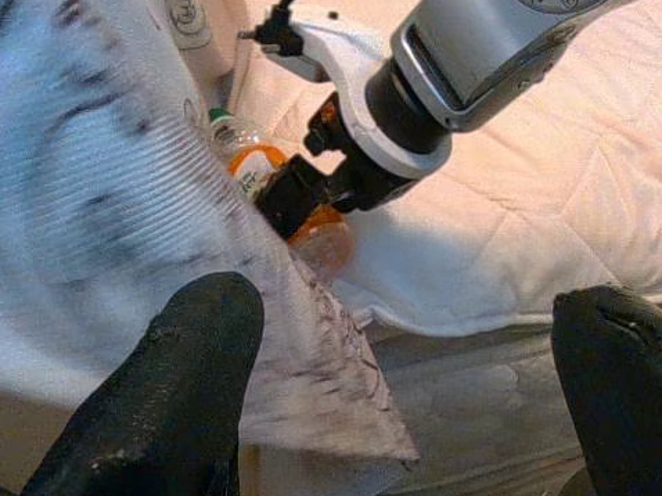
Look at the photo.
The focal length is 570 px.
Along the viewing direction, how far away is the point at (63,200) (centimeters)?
12.5 centimeters
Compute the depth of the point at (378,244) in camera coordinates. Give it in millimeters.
373 millimeters
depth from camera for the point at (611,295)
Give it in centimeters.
8.5 centimeters
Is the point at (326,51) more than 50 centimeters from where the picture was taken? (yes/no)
No
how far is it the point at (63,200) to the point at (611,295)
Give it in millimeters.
109 millimeters
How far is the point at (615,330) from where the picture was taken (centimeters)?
7.9 centimeters
